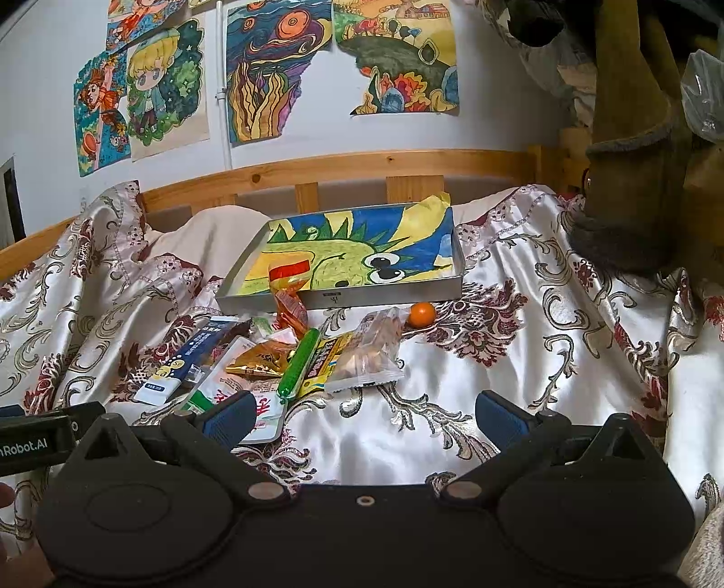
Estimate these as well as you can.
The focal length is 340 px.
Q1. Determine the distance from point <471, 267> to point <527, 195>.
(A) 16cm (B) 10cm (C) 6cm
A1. (A) 16cm

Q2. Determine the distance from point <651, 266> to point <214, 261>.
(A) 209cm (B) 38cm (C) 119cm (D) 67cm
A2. (D) 67cm

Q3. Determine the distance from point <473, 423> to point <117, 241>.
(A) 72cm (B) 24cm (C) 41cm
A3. (A) 72cm

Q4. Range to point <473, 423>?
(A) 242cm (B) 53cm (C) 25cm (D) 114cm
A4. (C) 25cm

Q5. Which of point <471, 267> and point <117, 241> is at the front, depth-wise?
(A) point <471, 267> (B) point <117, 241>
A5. (A) point <471, 267>

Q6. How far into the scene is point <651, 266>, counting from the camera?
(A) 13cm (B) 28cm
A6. (B) 28cm

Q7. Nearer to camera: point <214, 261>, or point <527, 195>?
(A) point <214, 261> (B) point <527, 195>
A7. (B) point <527, 195>

